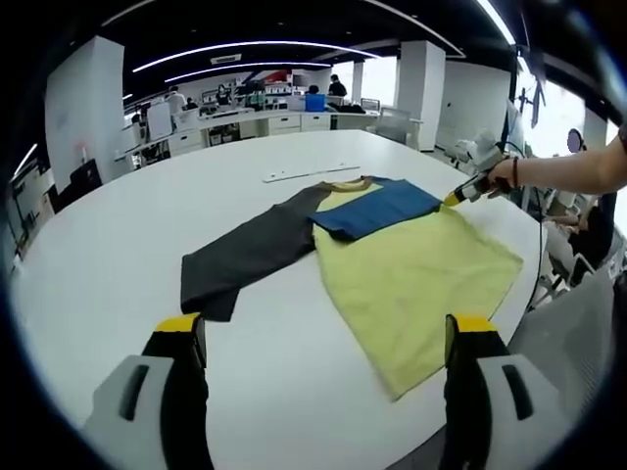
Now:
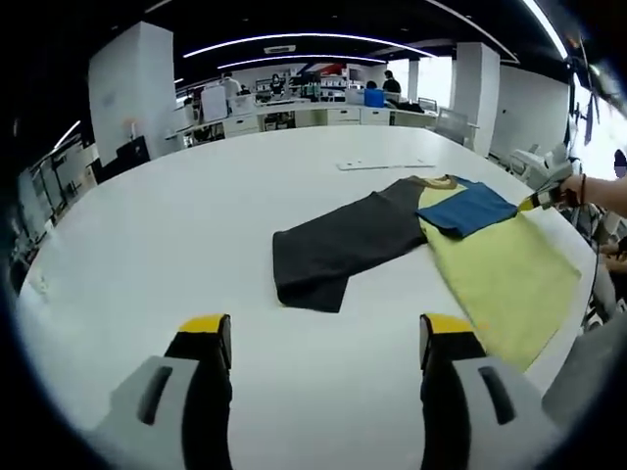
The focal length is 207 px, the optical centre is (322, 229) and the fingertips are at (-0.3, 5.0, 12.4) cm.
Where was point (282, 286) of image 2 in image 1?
[185, 303]
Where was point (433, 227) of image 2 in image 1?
[325, 232]
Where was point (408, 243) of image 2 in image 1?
[297, 251]
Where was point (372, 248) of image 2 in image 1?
[261, 259]
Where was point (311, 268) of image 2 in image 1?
[209, 284]
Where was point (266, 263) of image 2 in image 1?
[179, 282]
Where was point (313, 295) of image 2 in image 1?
[210, 307]
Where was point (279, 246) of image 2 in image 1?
[186, 267]
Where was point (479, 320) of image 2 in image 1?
[361, 327]
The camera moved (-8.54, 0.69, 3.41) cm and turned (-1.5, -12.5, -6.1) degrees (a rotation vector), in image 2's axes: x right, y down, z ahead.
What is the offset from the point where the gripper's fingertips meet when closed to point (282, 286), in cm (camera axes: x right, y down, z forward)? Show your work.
Match in image 1: (185, 303)
Lens distortion: too large to triangulate
Estimated depth ≈ 20.6 cm
Right of the camera ≈ -4.2 cm
Down from the camera ≈ 5.9 cm
Offset = (right, down, depth) − fingertips = (-4.2, 5.9, 20.6) − (-0.3, 5.0, 12.4) = (-3.9, 0.9, 8.2) cm
Would the fingertips close on that exact spot? no
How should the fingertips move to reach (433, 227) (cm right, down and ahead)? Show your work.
Match in image 1: (325, 232)
Lens distortion: too large to triangulate
Estimated depth ≈ 28.2 cm
Right of the camera ≈ 16.8 cm
Down from the camera ≈ -0.3 cm
Offset = (right, down, depth) − fingertips = (16.8, -0.3, 28.2) − (-0.3, 5.0, 12.4) = (17.1, -5.3, 15.8) cm
Would the fingertips close on that exact spot? no
